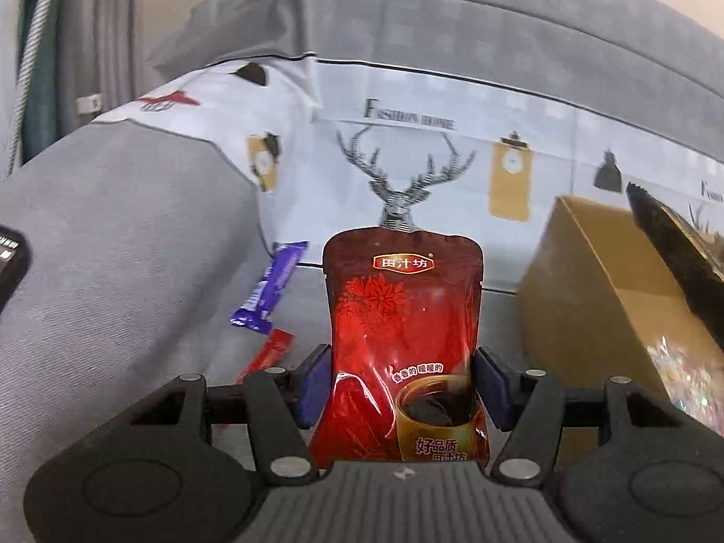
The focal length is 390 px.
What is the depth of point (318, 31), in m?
0.48
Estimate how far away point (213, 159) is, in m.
0.29
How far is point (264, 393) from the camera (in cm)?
8.6
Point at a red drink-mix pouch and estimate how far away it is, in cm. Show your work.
Pixel: (405, 294)
Endpoints: (333, 347), (476, 343)
Size in pixels = √((476 − 333)² + (347 − 343)²) = 143 px
Actual size ≈ 5.8 cm
Depth = focal length × actual size ÷ size in pixels = 390 × 5.8 ÷ 143 = 15.8 cm
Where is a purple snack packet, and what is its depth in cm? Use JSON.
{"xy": [254, 313], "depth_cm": 33.9}
